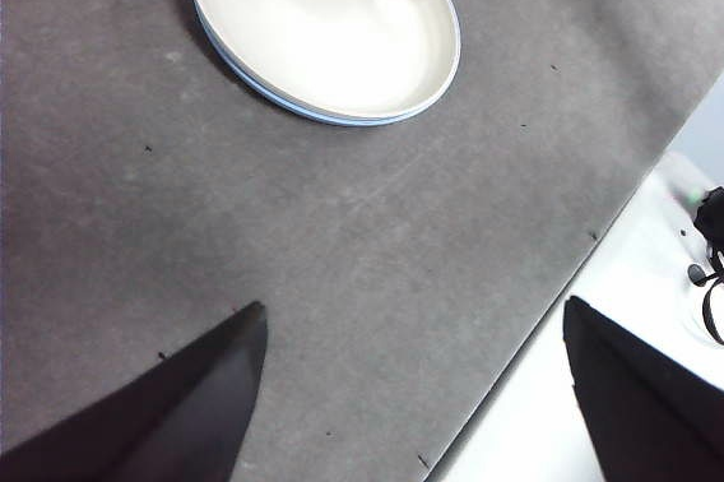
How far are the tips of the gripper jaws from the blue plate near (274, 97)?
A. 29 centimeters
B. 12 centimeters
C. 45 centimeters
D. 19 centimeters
A
